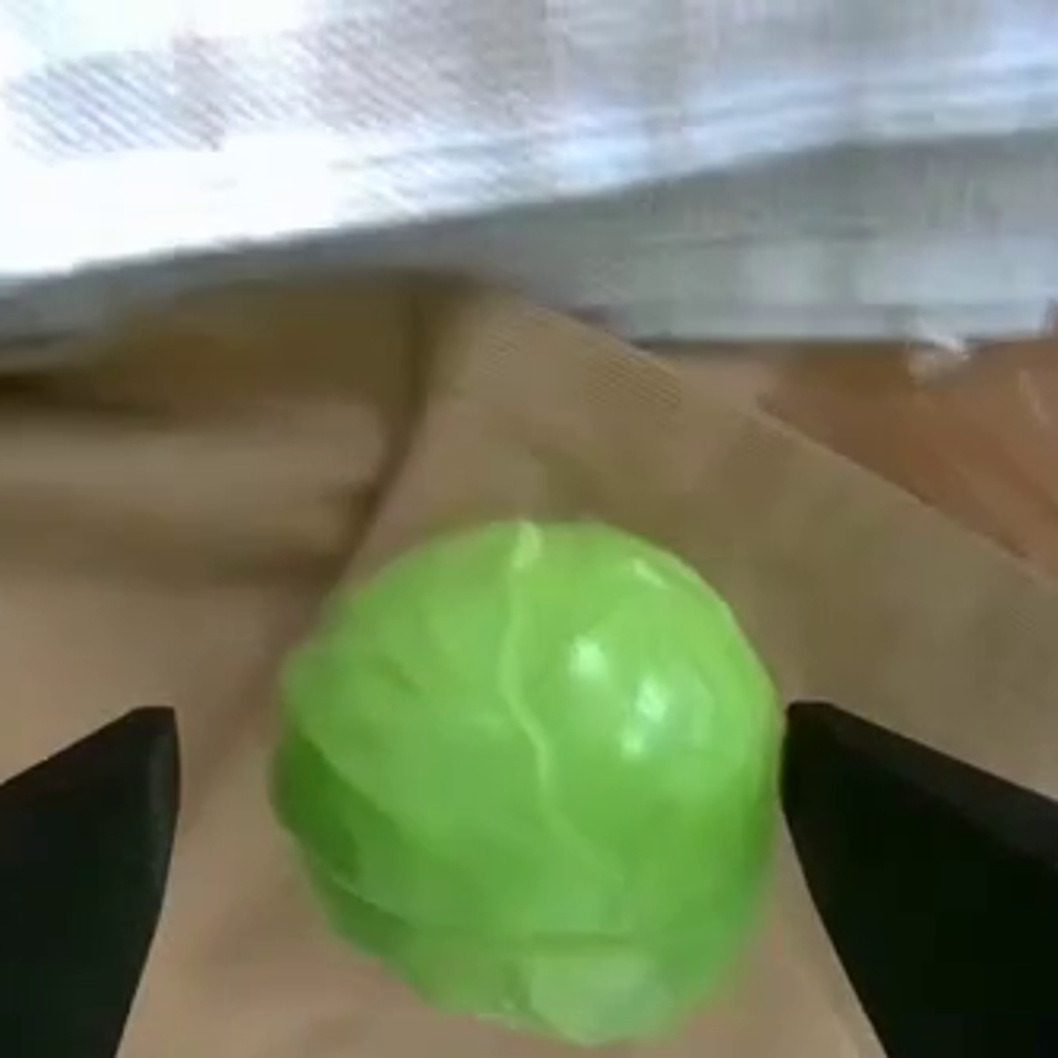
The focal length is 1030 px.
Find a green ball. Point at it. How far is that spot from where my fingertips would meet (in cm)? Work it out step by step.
Where the fingertips would meet: pixel (493, 745), depth ≈ 10.9 cm
Green ball: pixel (527, 764), depth ≈ 8.4 cm
Forward = object depth − fingertip depth = 8.4 − 10.9 = -2.5 cm
Right of the fingertips ≈ 0.0 cm
Down from the fingertips ≈ -0.3 cm
Straight-line distance = √(forward² + right² + down²) = √((-2.5)² + 0.0² + (-0.3)²) = 2.5 cm
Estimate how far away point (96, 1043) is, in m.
0.085
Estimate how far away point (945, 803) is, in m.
0.080
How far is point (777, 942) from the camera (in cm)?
13.0
